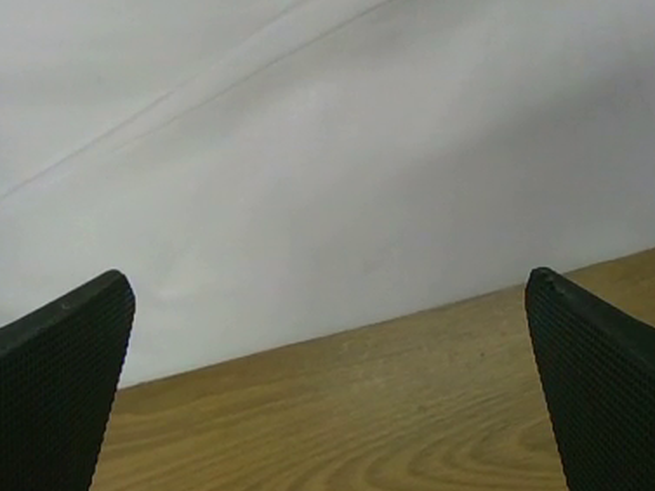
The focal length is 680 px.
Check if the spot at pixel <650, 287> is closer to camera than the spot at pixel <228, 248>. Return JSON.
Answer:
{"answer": true}
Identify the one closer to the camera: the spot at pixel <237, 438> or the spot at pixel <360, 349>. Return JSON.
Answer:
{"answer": "spot at pixel <360, 349>"}
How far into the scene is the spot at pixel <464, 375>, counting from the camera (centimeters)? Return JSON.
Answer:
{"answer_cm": 24.0}
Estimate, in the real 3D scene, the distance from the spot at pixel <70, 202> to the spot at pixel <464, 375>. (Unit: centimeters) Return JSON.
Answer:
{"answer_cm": 18.2}
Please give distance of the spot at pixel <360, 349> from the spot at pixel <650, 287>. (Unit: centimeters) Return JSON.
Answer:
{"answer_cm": 10.3}
